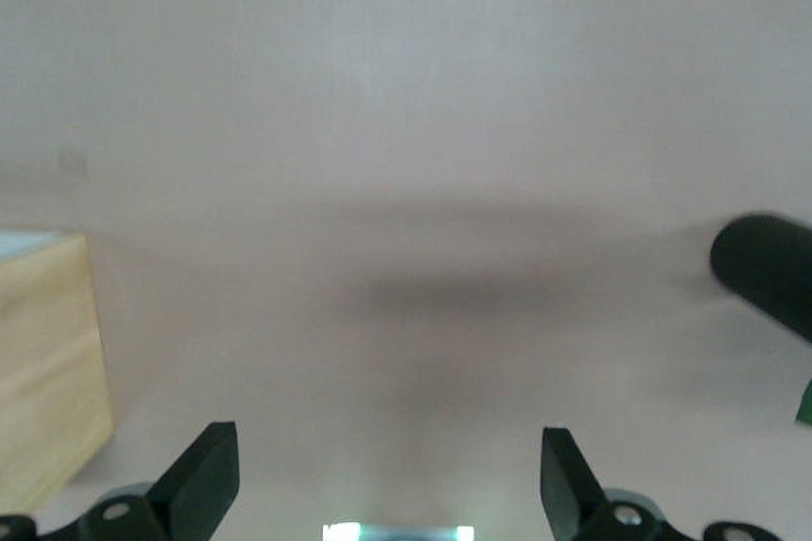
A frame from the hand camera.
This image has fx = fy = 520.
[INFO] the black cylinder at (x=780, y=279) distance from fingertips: 42.8cm
